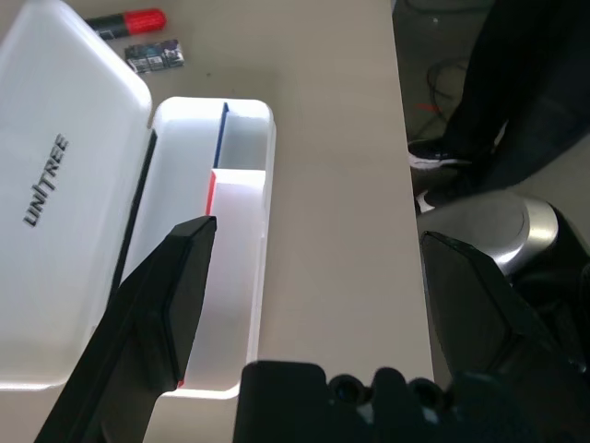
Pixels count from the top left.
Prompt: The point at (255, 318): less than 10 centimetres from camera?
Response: no

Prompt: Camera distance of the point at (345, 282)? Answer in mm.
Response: about 227 millimetres

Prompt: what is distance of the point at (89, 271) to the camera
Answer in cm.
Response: about 20.8 centimetres

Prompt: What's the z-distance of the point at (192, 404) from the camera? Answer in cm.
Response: about 19.7 centimetres

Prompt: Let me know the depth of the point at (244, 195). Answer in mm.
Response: about 250 millimetres

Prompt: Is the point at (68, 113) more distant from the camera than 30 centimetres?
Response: no

